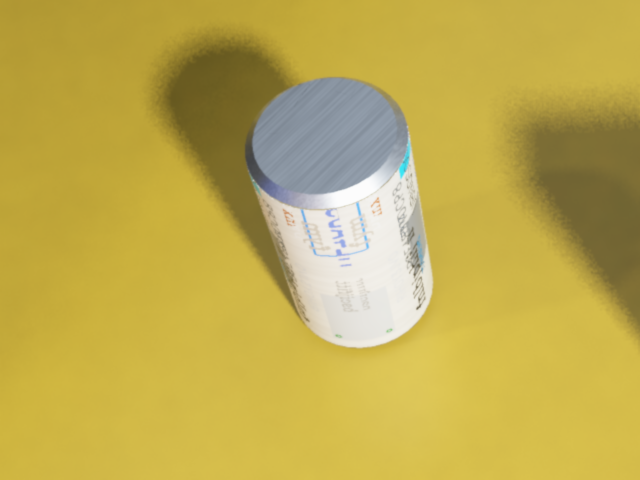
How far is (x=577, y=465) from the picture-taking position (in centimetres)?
53.6

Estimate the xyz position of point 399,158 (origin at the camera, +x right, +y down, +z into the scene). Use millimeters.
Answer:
(31, -32, 490)

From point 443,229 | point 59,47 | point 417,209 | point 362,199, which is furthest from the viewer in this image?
point 59,47

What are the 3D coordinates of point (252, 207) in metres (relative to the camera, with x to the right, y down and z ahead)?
(-0.034, -0.016, 0.637)

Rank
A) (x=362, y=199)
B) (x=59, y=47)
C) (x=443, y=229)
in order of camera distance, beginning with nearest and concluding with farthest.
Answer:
1. (x=362, y=199)
2. (x=443, y=229)
3. (x=59, y=47)

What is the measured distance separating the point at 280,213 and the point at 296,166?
0.020 metres

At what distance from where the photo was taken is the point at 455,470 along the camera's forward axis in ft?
1.782

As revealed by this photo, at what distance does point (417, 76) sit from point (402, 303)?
0.519ft

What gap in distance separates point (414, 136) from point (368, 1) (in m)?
0.100

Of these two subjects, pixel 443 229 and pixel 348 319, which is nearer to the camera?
pixel 348 319

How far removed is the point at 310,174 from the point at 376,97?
0.044 m

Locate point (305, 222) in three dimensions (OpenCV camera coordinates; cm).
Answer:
(-0.6, -0.7, 49.4)

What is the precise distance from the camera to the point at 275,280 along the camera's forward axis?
611 millimetres

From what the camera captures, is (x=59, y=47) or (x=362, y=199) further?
(x=59, y=47)

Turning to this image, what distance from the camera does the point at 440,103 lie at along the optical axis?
654 mm

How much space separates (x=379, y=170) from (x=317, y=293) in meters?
0.080

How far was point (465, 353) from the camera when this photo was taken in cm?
57.3

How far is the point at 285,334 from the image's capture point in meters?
0.593

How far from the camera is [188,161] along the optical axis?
25.96 inches

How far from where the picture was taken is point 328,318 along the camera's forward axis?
56.0cm

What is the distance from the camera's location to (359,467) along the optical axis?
0.551m

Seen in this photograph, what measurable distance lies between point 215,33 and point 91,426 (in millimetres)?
241
